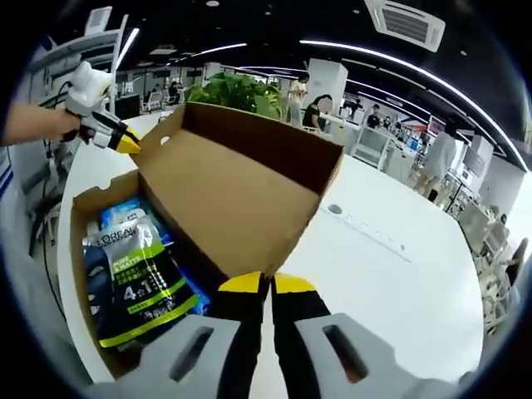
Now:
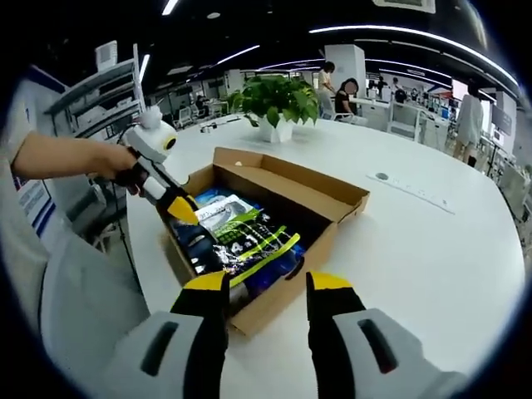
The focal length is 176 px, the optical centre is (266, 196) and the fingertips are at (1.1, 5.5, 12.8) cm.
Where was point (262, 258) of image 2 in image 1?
[152, 316]
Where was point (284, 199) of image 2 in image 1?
[190, 242]
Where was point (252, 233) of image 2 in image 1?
[148, 278]
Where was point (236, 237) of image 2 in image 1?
[131, 279]
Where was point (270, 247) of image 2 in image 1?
[164, 304]
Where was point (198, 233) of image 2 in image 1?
[99, 260]
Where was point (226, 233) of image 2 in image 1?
[123, 270]
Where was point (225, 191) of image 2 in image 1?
[146, 205]
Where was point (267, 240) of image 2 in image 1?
[160, 293]
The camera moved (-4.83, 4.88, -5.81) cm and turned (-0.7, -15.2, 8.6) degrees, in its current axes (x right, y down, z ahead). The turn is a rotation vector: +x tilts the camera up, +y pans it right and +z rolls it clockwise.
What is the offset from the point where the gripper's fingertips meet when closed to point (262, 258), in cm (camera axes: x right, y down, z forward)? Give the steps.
Match in image 1: (152, 316)
Lens distortion: too large to triangulate
Estimated depth ≈ 18.4 cm
Right of the camera ≈ -0.5 cm
Down from the camera ≈ 6.8 cm
From the fingertips = (right, down, depth) - fingertips = (-0.5, 6.8, 18.4) - (1.1, 5.5, 12.8) = (-1.6, 1.3, 5.6) cm
Between the fingers? no
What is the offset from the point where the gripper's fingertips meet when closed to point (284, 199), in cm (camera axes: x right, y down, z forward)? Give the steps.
Match in image 1: (190, 242)
Lens distortion: too large to triangulate
Estimated depth ≈ 24.2 cm
Right of the camera = (x - centre x) · depth / focal length = (284 - 266) · 24.2 / 176 = 2.5 cm
Down from the camera = (y - centre y) · depth / focal length = (199 - 196) · 24.2 / 176 = 0.4 cm
From the fingertips = (right, down, depth) - fingertips = (2.5, 0.4, 24.2) - (1.1, 5.5, 12.8) = (1.4, -5.1, 11.4) cm
Between the fingers? no
